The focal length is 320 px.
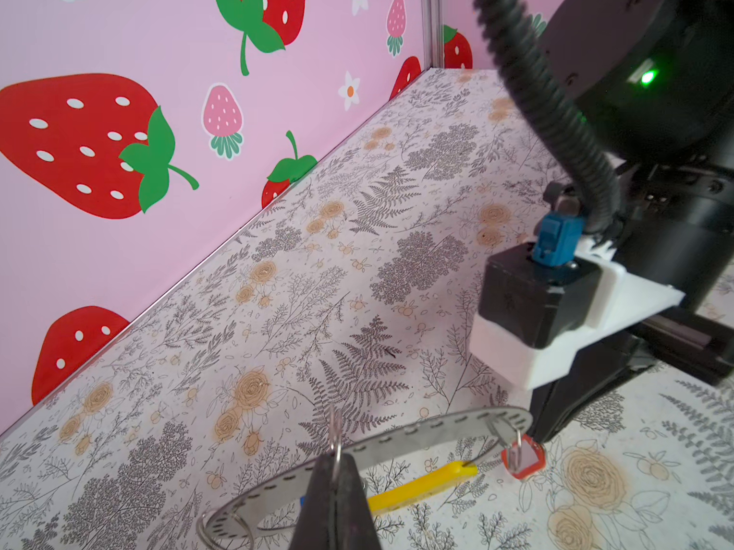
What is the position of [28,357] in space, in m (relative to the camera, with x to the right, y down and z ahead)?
(-0.460, 0.104, 0.389)

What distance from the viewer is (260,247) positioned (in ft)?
1.646

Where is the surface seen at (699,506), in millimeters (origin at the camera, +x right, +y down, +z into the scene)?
(224, 147, 236)

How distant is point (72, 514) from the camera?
29.5 centimetres

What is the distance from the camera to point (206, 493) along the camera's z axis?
28.8 cm

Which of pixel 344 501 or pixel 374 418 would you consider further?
pixel 374 418

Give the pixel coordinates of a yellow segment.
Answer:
(418,484)

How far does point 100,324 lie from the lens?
44.7 cm

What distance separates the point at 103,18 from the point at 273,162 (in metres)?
0.277

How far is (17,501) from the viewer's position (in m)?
0.313

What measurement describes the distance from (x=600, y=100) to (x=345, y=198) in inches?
16.66

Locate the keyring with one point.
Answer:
[413, 435]

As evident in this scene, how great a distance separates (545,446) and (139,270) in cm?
54.9

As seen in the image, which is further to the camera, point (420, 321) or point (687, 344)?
point (420, 321)

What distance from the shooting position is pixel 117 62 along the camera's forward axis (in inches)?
14.76

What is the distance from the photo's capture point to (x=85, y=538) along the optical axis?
0.280 metres

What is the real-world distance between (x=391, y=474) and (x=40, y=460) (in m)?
0.417

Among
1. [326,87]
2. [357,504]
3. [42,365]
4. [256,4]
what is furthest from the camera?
[326,87]

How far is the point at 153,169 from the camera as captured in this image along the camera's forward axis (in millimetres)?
439
